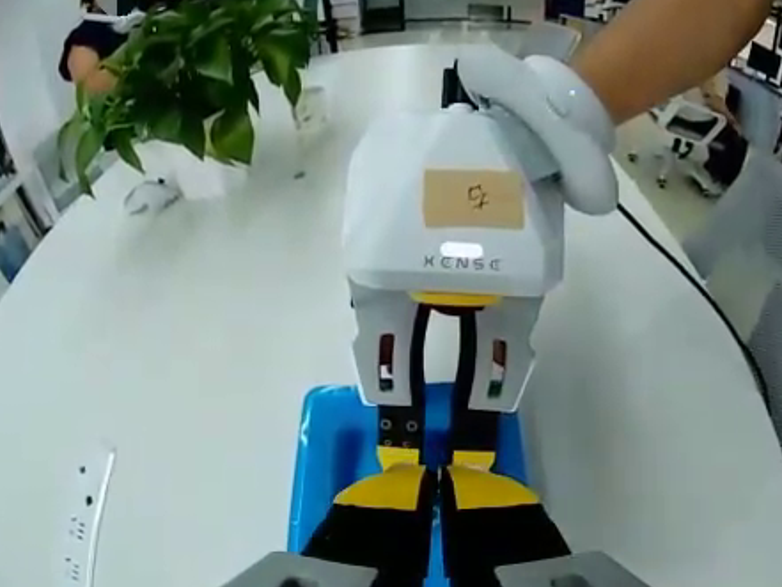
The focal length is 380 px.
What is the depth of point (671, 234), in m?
0.386
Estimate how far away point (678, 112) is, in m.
1.505
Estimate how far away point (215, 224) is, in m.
0.434
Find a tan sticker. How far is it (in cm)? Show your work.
Pixel: (458, 197)
Opposite edges: (422, 198), (523, 200)
Size in the image = √((523 - 422)² + (200 - 198)²) = 101 px
Real size ≈ 2.6 cm
Distance = focal length × real size / size in the image = 380 × 2.6 / 101 = 9.8 cm
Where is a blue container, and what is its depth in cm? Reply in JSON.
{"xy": [337, 456], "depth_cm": 22.6}
